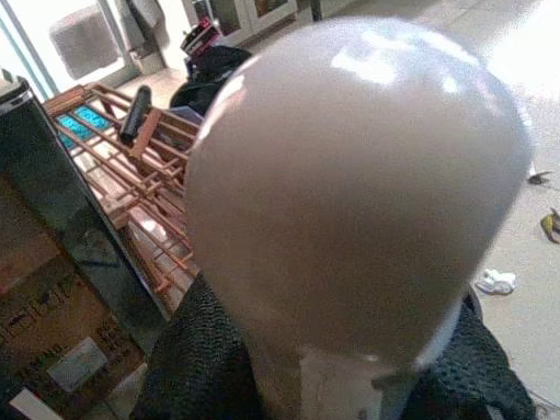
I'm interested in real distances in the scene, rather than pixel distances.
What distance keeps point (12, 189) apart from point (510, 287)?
0.887m

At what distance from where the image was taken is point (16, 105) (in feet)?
1.552

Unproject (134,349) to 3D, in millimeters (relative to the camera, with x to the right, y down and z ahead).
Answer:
(-299, 285, 919)

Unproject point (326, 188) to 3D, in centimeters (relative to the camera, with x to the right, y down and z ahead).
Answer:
(0.5, -0.3, 5.2)

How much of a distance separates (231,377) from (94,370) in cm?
92.1

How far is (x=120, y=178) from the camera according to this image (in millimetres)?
733

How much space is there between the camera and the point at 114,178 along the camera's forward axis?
2.492ft

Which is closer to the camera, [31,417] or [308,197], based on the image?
[308,197]

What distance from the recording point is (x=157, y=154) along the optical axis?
0.798 m

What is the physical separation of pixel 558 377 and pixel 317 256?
35.86 inches

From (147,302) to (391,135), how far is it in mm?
715

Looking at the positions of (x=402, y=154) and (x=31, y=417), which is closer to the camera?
(x=402, y=154)

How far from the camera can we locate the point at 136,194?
0.715m

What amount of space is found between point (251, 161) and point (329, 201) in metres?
0.011

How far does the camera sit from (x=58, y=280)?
740mm

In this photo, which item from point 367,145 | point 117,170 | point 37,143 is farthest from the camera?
point 117,170

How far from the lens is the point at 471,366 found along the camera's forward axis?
0.064 metres

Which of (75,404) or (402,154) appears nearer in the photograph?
(402,154)

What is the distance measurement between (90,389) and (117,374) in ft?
0.188

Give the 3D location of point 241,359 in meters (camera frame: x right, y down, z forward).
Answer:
(-0.005, 0.020, 0.061)

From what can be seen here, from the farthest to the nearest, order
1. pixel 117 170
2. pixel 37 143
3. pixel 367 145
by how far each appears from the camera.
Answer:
pixel 117 170, pixel 37 143, pixel 367 145

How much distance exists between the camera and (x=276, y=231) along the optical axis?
0.184 ft

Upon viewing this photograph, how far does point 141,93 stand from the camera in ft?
2.893
